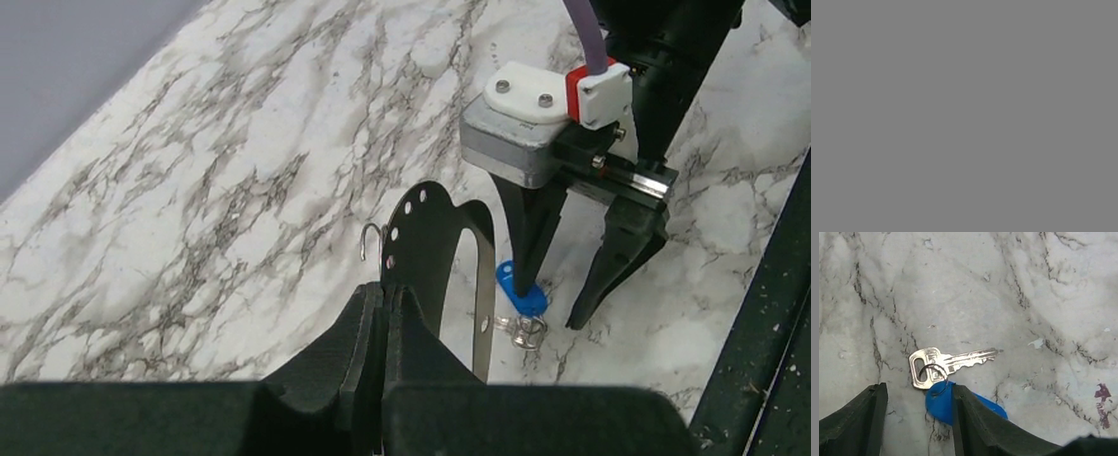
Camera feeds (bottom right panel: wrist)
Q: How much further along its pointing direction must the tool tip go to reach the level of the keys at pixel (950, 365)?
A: I'd say 2.3 cm.
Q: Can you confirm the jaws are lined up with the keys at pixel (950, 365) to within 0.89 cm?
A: No.
